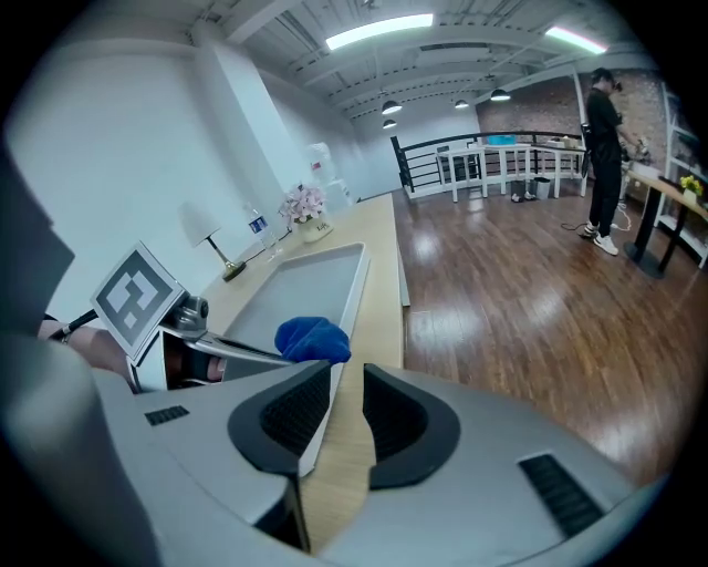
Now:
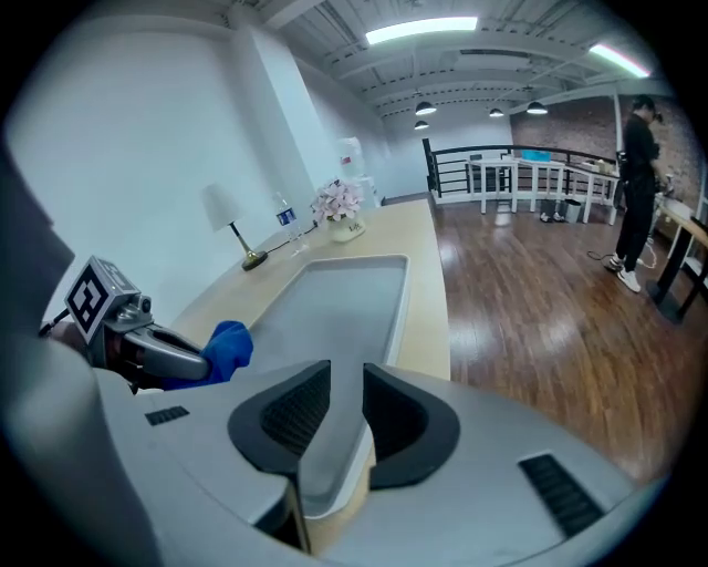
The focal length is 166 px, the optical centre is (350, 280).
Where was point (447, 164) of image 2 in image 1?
[416, 159]
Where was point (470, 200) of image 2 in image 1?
[442, 191]
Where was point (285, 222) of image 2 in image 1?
[258, 229]
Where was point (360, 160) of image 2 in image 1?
[329, 164]
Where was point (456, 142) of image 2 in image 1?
[424, 136]
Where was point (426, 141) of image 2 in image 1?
[394, 139]
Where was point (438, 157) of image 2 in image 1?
[407, 153]
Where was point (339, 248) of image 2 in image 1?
[308, 248]
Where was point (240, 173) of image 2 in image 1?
[213, 189]
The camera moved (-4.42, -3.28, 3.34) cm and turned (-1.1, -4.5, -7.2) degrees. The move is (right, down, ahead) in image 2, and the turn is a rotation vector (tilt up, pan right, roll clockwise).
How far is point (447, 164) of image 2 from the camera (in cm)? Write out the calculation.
Match in image 1: (416, 159)
Lens distortion: too large to triangulate
Depth ≈ 257.3 cm
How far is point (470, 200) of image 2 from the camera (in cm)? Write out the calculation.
Match in image 1: (442, 191)
Lens distortion: too large to triangulate
Depth ≈ 254.3 cm
